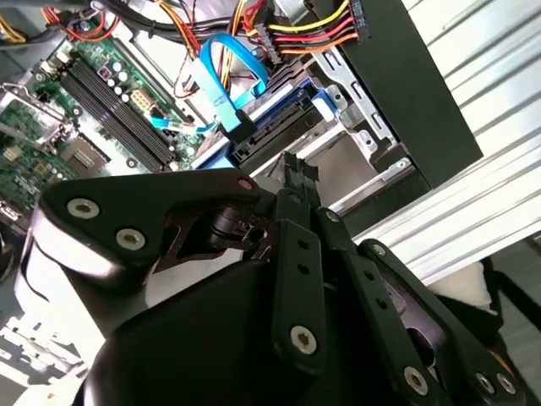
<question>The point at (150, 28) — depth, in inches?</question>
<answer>About 10.7 in.</answer>
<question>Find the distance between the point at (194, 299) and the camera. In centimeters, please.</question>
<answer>Close to 7.0 cm.</answer>
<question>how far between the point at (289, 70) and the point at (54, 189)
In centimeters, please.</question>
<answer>It's about 23.0 cm.</answer>
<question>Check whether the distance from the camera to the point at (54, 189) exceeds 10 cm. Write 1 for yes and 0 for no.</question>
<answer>0</answer>
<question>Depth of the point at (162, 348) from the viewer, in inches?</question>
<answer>2.3 in, roughly.</answer>
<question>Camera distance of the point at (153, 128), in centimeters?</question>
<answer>Around 35.2 cm.</answer>
